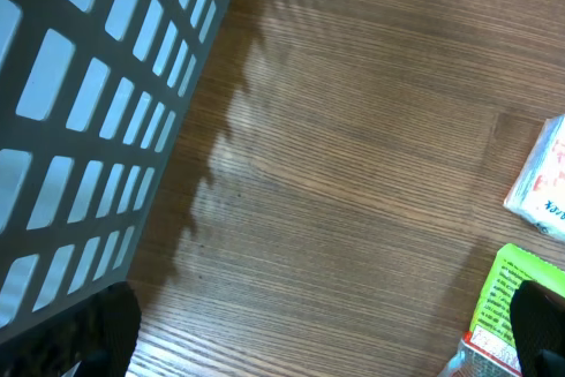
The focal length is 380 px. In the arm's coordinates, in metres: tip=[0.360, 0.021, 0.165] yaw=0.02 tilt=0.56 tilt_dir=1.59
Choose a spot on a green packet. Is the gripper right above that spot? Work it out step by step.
Green packet: pixel (517, 268)
Where the gripper would land: (324, 241)
Gap right in the image ≈ 0.129 m
Gap up in the image ≈ -0.015 m
Image right, in the arm's axes = (cos(yaw), sin(yaw)) = (cos(0.02), sin(0.02)) = (1.000, 0.020)
Image up, in the arm's axes = (-sin(yaw), cos(yaw)) = (-0.020, 1.000)
Move = gap right × image right + gap up × image up = 0.129 × (1.000, 0.020) + (-0.015) × (-0.020, 1.000) = (0.129, -0.012) m
New position = tip + move = (0.360, 0.021) + (0.129, -0.012) = (0.489, 0.009) m
Length of the move = √(0.129² + (-0.012)²) = 0.130 m
Lined up (within 0.02 m)? 0.130 ≥ 0.02, so no
